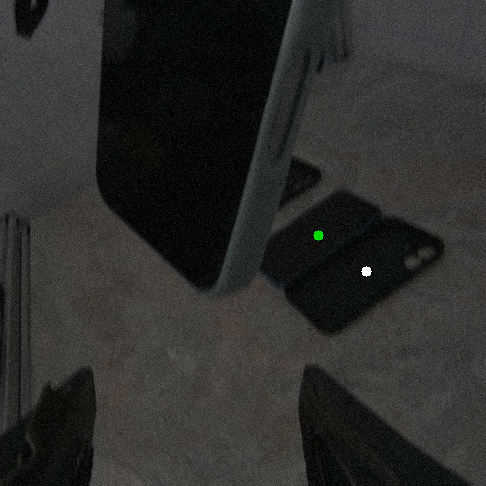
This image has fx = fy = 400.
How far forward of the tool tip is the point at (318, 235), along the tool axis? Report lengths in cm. About 33.3 cm.
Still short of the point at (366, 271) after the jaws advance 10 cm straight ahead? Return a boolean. True
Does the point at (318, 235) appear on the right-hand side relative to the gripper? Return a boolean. True
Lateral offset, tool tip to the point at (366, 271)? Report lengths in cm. 16.9 cm right.
